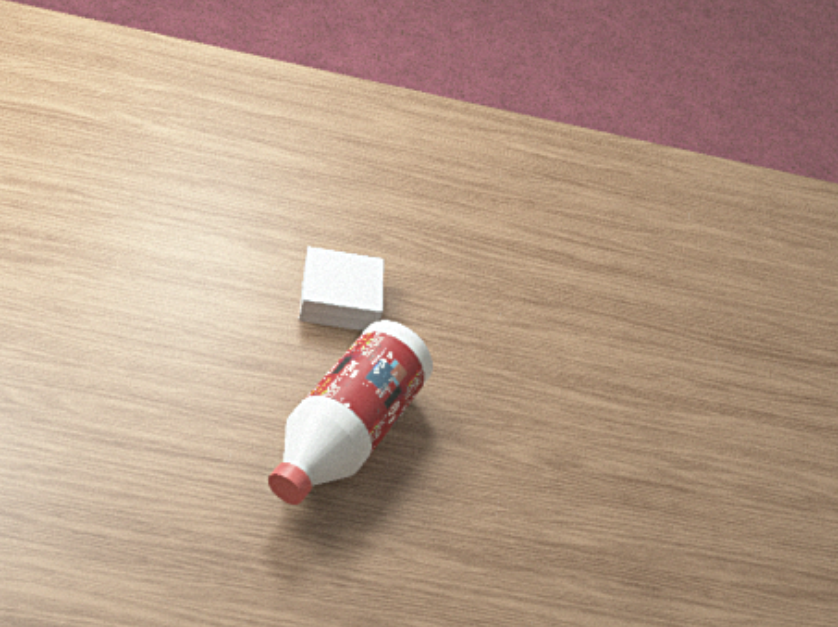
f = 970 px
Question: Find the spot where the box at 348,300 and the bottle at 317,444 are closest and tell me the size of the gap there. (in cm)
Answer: 3.6

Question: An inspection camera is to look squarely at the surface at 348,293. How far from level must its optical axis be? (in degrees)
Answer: 90

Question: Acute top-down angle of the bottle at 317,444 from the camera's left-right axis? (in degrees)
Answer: 61

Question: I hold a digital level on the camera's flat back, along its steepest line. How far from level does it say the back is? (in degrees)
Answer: 46

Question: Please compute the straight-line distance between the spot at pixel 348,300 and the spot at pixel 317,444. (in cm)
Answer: 18.2

